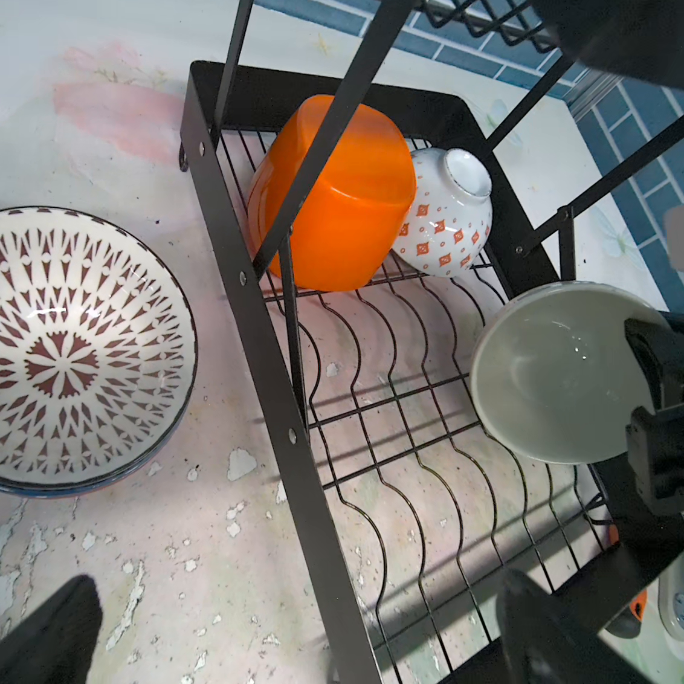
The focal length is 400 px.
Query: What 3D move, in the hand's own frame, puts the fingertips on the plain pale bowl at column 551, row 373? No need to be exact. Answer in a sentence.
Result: Move 8 inches right, 2 inches down and 8 inches forward.
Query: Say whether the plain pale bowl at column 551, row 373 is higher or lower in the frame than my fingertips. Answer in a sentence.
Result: In the frame, the plain pale bowl at column 551, row 373 appears higher than the fingertips.
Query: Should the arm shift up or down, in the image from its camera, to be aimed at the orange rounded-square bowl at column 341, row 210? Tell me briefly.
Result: Up.
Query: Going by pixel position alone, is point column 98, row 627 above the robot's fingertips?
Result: No.
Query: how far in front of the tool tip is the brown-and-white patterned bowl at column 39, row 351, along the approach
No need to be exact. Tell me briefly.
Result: Looks like 5 inches.
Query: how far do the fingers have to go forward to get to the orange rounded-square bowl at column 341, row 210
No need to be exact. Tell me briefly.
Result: Roughly 8 inches.
